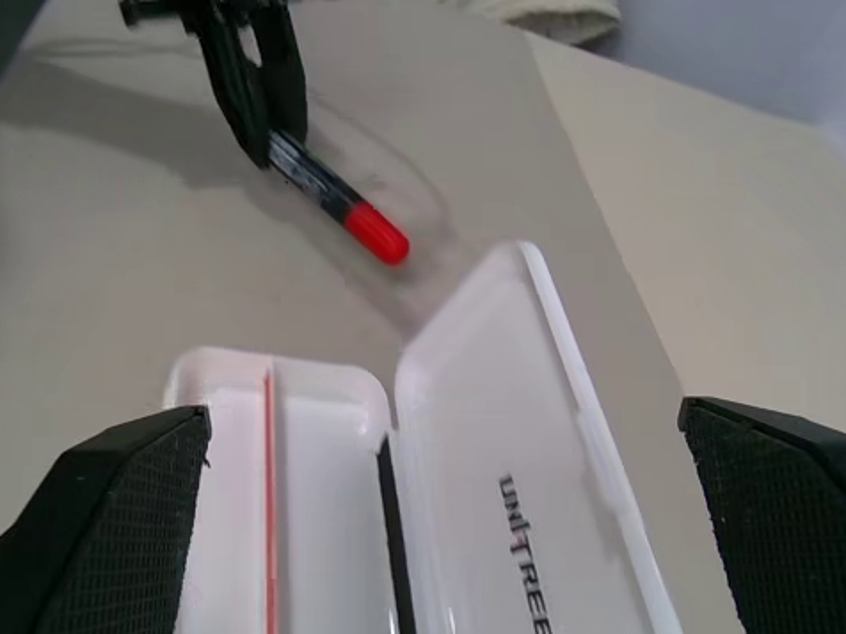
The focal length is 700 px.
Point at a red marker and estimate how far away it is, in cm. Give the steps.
Position in the image: (301, 167)
Edge pixels: (271, 142), (404, 257)
Size in pixels = √((404 - 271)² + (257 - 142)²) = 176 px
Real size ≈ 8.5 cm
Distance from the camera = focal length × real size / size in pixels = 700 × 8.5 / 176 = 33.8 cm
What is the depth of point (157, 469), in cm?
8.3
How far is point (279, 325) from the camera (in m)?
0.328
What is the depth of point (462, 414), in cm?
27.6
